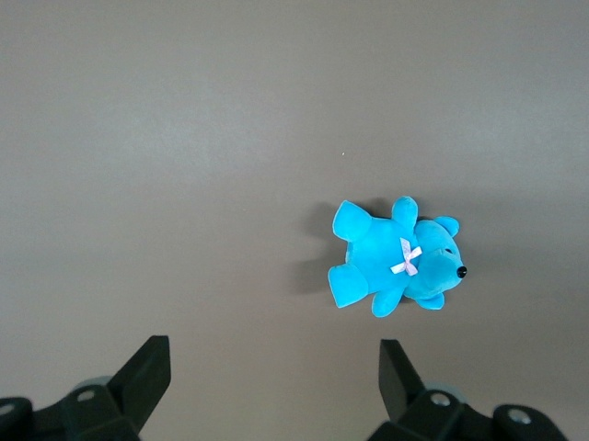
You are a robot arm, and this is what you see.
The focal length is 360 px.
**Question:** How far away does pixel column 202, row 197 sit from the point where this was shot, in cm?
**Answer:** 54.2

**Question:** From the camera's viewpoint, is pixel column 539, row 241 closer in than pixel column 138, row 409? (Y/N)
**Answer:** N.

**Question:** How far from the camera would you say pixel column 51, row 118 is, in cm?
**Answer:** 53.1

